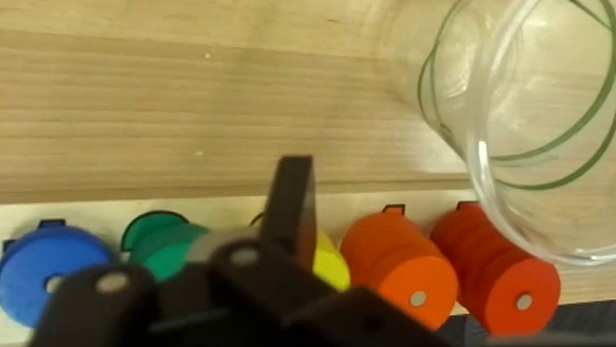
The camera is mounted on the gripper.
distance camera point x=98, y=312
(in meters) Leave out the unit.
0.11
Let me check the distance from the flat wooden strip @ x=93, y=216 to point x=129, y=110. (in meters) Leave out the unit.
0.04
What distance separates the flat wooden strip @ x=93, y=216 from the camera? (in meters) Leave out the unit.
0.26
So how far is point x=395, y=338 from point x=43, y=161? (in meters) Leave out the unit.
0.20
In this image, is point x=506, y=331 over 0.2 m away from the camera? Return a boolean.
true
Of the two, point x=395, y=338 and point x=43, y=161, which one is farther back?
point x=43, y=161
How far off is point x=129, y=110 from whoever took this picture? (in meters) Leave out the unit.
0.26
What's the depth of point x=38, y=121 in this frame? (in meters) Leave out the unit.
0.25
